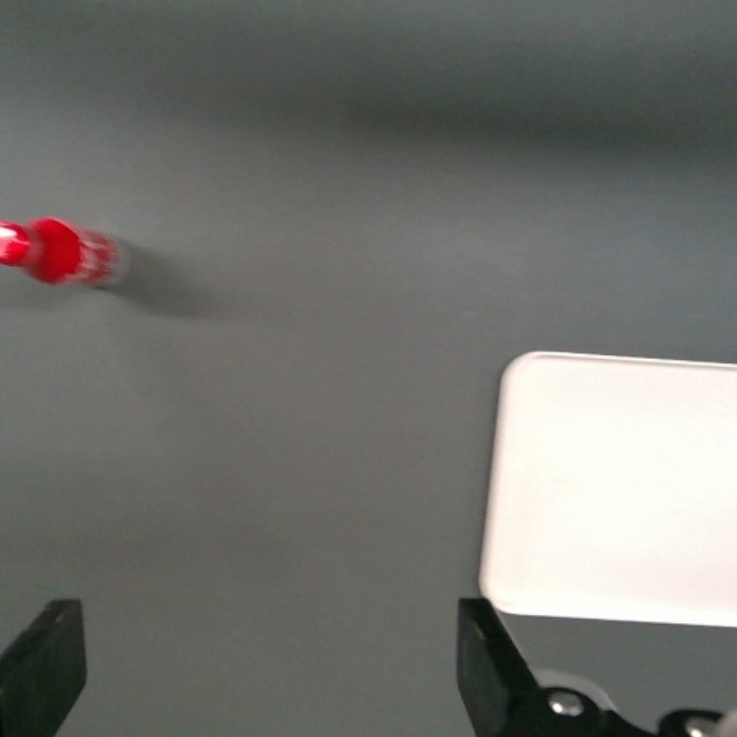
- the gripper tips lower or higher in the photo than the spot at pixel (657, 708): higher
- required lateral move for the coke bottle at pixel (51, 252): left
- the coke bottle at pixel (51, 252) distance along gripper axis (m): 0.30
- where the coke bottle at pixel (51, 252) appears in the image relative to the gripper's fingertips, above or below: above
